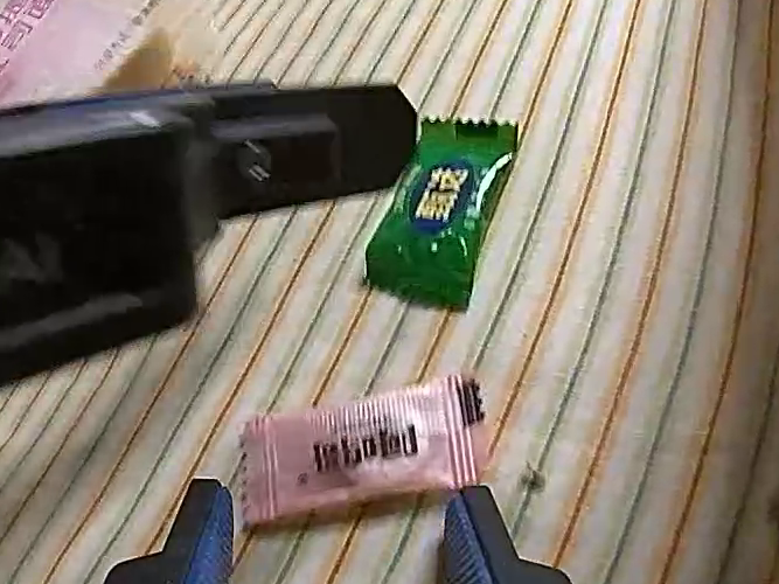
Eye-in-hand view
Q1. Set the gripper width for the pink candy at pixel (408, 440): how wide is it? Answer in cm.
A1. 1.9cm

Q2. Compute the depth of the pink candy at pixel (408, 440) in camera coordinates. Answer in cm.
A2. 13.0cm

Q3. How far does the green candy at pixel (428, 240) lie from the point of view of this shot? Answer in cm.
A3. 15.2cm

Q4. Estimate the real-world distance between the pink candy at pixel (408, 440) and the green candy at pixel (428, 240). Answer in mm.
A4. 45mm

